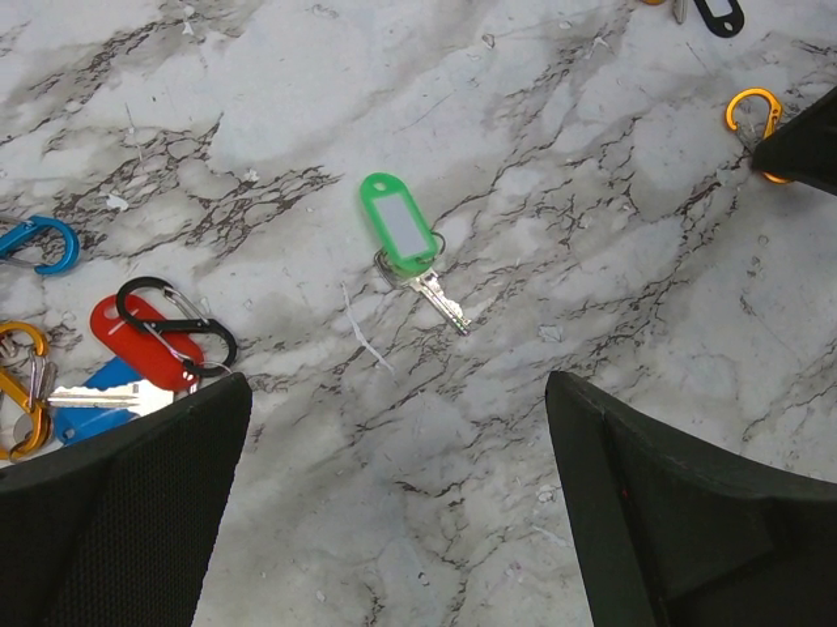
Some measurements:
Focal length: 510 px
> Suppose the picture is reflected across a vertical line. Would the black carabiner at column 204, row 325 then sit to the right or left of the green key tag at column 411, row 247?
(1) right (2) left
(1)
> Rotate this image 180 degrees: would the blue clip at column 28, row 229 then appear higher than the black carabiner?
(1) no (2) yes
(1)
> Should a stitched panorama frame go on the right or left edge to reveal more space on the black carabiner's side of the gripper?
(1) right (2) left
(2)
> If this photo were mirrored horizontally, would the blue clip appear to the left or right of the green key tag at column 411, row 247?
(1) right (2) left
(1)
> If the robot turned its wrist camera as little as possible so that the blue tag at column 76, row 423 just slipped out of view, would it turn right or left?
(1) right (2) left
(1)
